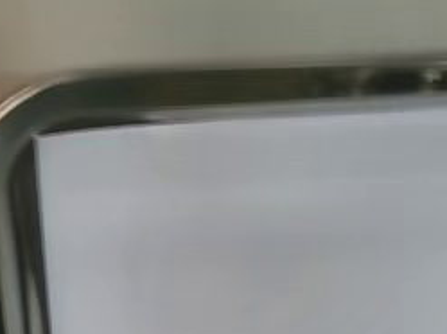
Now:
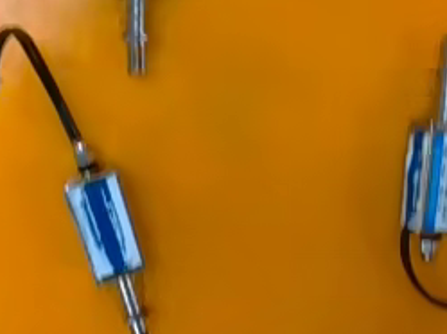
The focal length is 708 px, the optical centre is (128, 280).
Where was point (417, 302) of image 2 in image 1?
out of view
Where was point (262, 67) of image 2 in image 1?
out of view
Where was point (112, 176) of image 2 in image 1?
out of view
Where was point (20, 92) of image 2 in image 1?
out of view
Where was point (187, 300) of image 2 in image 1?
out of view
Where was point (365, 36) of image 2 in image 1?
out of view
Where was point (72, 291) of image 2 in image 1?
out of view
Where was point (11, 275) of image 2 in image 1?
out of view
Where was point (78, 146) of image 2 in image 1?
out of view
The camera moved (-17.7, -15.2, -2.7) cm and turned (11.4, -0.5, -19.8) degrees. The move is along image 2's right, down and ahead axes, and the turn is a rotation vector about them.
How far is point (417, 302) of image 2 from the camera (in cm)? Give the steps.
Same point in image 1: out of view, so can't triangulate
Estimated depth ~ 21.8 cm
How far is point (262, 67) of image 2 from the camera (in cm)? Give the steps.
Same point in image 1: out of view, so can't triangulate
Estimated depth ~ 19.5 cm
